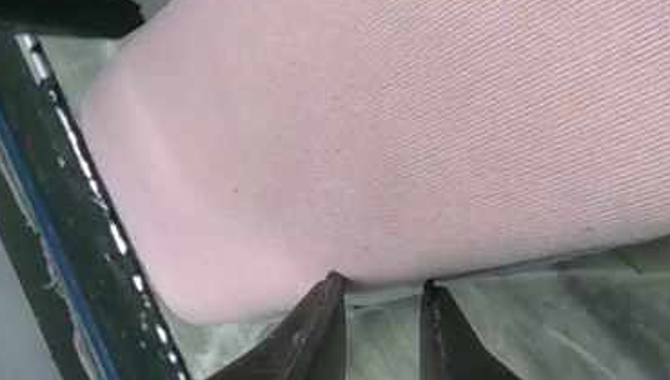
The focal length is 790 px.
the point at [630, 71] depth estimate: 93 millimeters
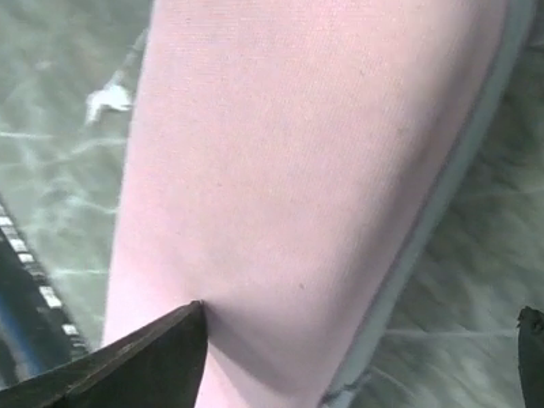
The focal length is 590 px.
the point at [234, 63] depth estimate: 120 millimeters
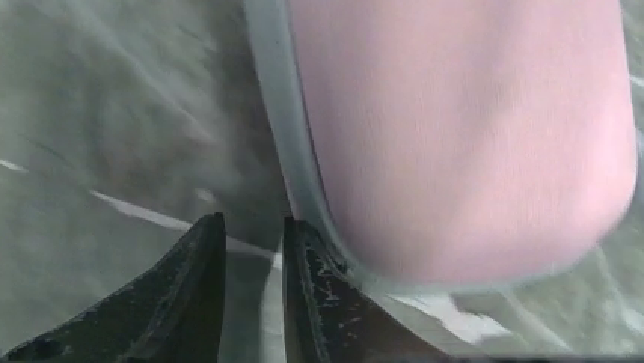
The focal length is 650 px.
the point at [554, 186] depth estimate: 131 millimeters
